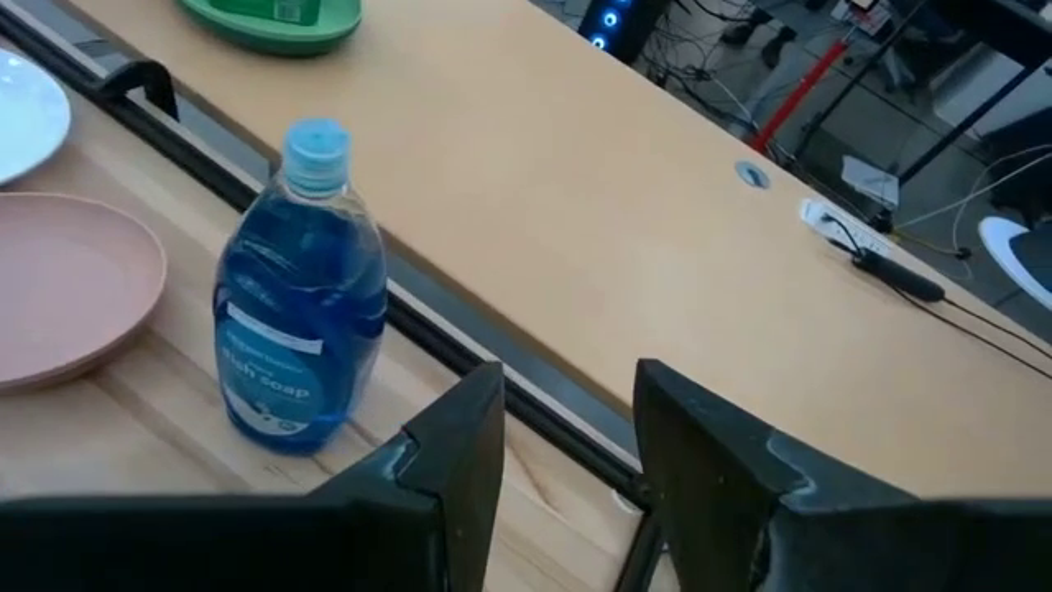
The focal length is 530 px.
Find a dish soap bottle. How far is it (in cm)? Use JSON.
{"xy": [301, 277], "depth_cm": 27.9}
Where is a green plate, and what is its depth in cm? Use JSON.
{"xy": [272, 38], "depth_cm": 68.4}
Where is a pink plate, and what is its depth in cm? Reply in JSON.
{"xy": [83, 255], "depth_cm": 45.5}
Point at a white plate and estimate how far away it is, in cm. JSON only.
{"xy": [35, 104], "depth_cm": 51.4}
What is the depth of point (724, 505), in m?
0.068
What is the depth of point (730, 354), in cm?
68.0
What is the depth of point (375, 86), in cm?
74.5
